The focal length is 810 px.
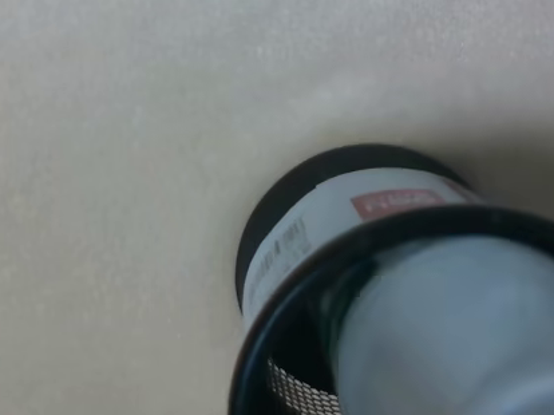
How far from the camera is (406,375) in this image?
0.147 metres

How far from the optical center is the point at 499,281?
152 millimetres

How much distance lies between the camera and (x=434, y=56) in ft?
0.789

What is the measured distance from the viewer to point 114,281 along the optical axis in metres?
0.251

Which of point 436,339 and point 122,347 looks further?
point 122,347

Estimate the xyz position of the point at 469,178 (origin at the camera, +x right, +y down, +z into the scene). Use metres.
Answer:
(0.058, -0.009, 0.250)

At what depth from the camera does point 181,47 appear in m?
0.235

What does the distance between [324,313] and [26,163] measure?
4.41 inches

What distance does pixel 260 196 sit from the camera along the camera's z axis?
0.812ft

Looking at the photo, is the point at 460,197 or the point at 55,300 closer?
the point at 460,197

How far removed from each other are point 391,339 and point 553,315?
2.9cm

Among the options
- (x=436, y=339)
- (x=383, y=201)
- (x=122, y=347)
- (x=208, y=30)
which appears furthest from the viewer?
(x=122, y=347)

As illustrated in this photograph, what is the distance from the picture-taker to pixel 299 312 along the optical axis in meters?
0.165

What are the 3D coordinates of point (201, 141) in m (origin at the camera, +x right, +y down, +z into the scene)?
(-0.023, -0.020, 0.242)

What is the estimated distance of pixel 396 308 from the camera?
15.7 centimetres

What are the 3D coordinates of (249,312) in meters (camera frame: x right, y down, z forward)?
(-0.007, 0.026, 0.200)

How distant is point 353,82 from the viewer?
241 millimetres

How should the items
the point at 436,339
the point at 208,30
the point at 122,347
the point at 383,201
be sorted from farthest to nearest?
the point at 122,347
the point at 208,30
the point at 383,201
the point at 436,339

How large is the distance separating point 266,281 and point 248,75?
2.94 inches

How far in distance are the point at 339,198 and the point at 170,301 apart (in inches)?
3.19

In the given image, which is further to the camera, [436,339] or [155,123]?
[155,123]

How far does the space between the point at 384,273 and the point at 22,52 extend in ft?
0.428

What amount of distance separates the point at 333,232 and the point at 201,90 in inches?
3.21
